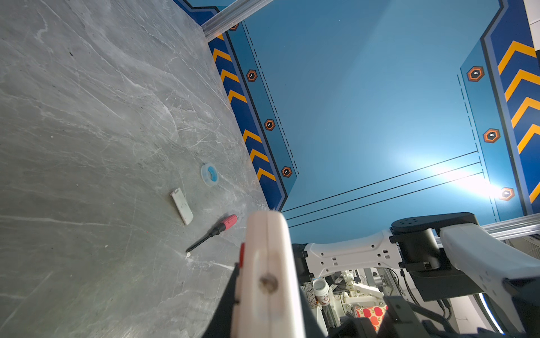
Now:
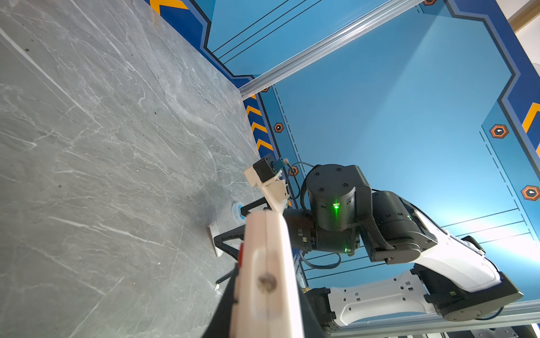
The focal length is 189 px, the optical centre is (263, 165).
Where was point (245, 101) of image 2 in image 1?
[210, 43]
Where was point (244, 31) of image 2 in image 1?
out of view
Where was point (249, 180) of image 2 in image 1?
moved
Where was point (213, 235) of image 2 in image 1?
[178, 203]
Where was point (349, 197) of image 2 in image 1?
moved
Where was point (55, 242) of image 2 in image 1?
out of view
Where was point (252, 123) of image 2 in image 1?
[221, 71]
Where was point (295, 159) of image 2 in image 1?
[271, 111]
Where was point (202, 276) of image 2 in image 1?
[167, 248]
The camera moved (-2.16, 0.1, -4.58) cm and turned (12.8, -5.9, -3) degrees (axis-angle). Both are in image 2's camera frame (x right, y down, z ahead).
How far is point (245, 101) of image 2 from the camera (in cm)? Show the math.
In image 1: (210, 43)
Lens distortion: small, but non-square pixels can throw off triangulation
Estimated depth: about 92.9 cm
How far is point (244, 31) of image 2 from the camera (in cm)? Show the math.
In image 1: out of view, so can't triangulate
Estimated depth: about 62.5 cm
